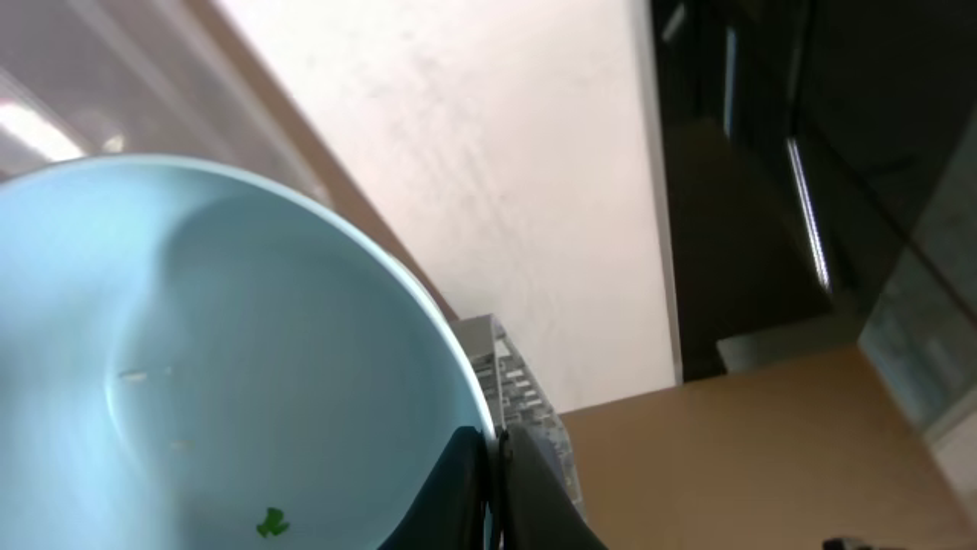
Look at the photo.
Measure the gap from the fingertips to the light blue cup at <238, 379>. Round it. Distance from the fingertips to the light blue cup at <238, 379>: 7 centimetres.
